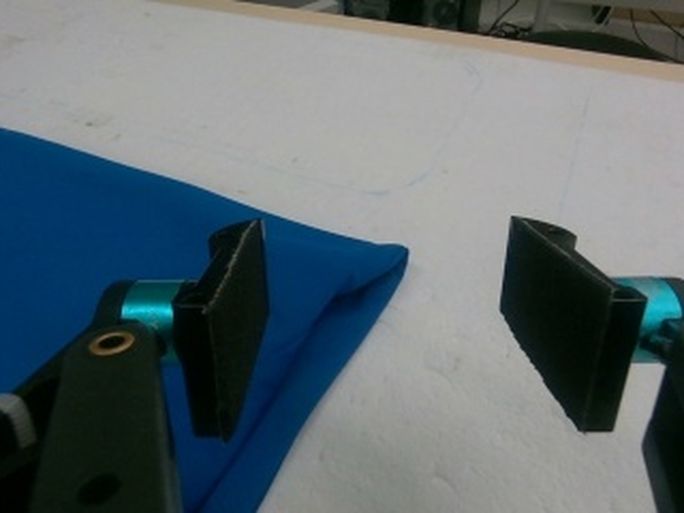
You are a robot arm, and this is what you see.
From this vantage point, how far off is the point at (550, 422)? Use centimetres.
It's roughly 16.0 centimetres from the lens.

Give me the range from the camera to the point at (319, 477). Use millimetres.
Its depth is about 151 millimetres.

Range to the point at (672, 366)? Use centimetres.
Maybe 6.9 centimetres.

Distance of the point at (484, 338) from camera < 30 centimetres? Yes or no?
yes

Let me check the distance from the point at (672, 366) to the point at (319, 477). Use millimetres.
Roughly 114 millimetres in a straight line.

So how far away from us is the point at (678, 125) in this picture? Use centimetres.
Around 28.5 centimetres.

